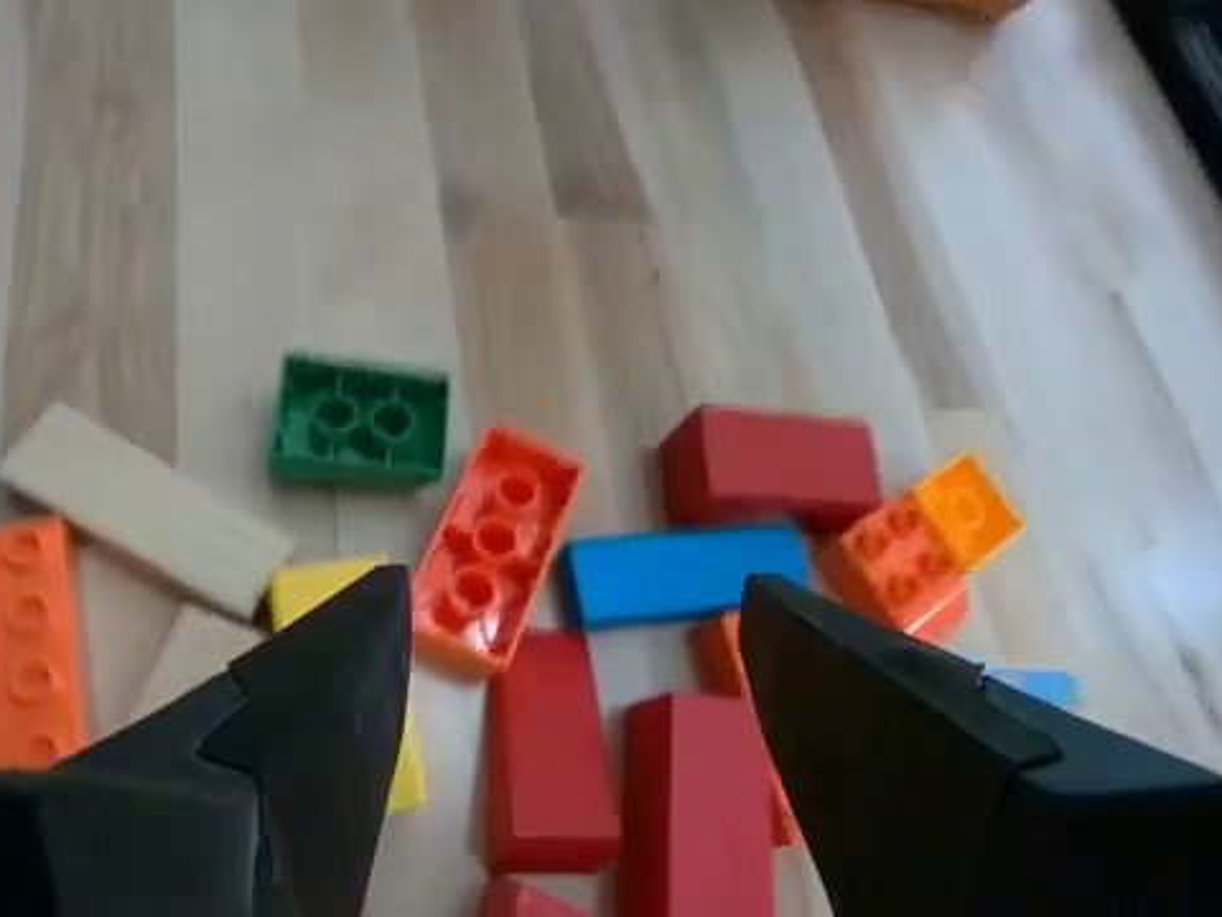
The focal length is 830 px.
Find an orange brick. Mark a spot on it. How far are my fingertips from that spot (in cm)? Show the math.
Where the fingertips would meet: pixel (589, 606), depth ≈ 10.9 cm
Orange brick: pixel (497, 551), depth ≈ 22.9 cm
Forward = object depth − fingertip depth = 22.9 − 10.9 = 12.0 cm
Right of the fingertips ≈ -1.4 cm
Down from the fingertips ≈ 0.5 cm
Straight-line distance = √(forward² + right² + down²) = √(12.0² + (-1.4)² + 0.5²) = 12.1 cm
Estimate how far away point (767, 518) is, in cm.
25.4
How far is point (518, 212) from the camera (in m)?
0.298
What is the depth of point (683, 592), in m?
0.241
